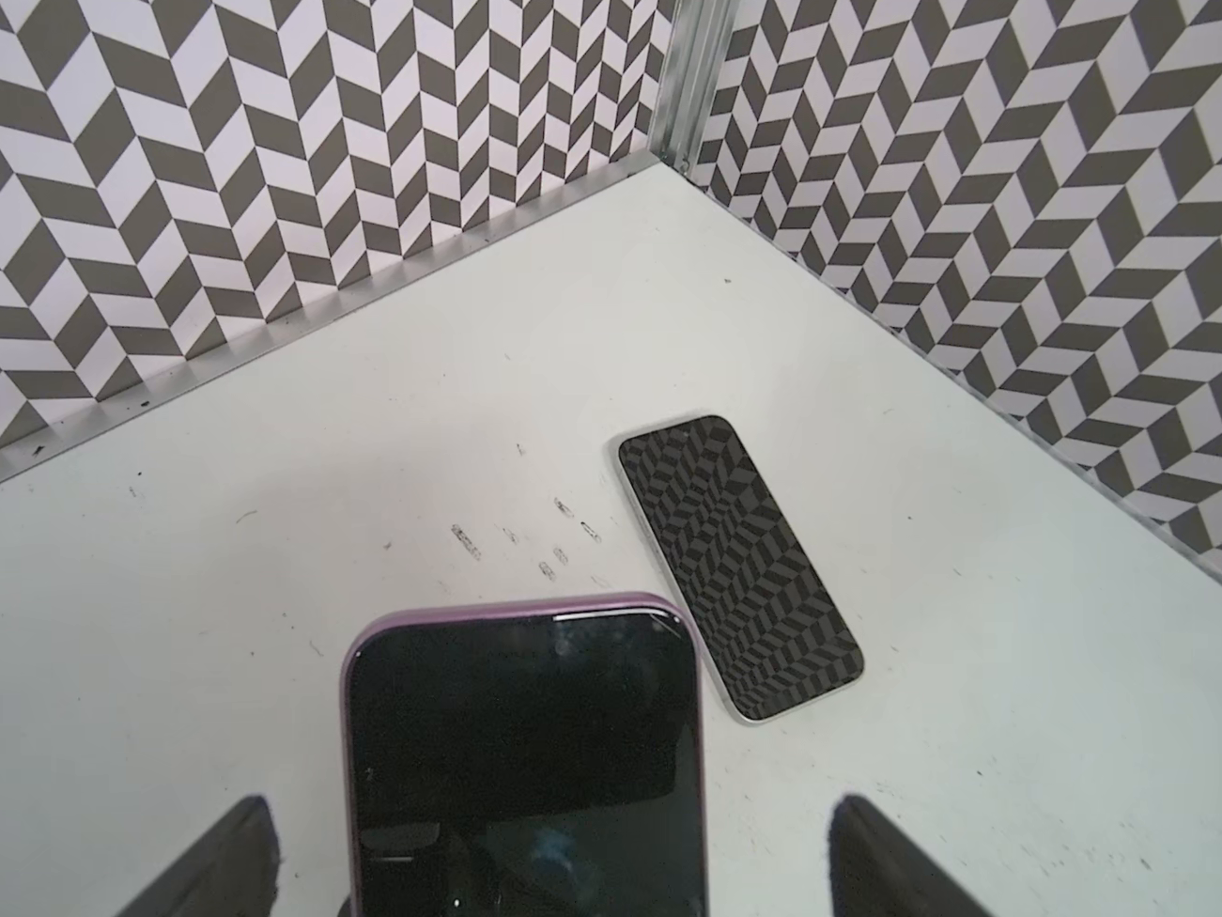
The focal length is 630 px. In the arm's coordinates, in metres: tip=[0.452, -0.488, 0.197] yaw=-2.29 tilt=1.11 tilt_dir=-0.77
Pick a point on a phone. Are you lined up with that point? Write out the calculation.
Phone: pixel (775, 632)
Where the gripper would land if lowered straight down: (483, 898)
Offset right in the image ≈ 0.135 m
Offset up in the image ≈ 0.098 m
Image right, in the arm's axes = (cos(yaw), sin(yaw)) = (cos(-2.29), sin(-2.29)) = (-0.659, -0.752)
Image up, in the arm's axes = (-sin(yaw), cos(yaw)) = (0.752, -0.659)
Move = offset right * image right + offset up * image up = 0.135 * (-0.659, -0.752) + 0.098 * (0.752, -0.659) = (-0.015, -0.166) m
New position = tip + move = (0.452, -0.488) + (-0.015, -0.166) = (0.437, -0.654) m
Distance to move = sqrt((-0.015)^2 + (-0.166)^2) = 0.167 m
Lined up (within 0.02 m)? 0.167 >= 0.02, so no
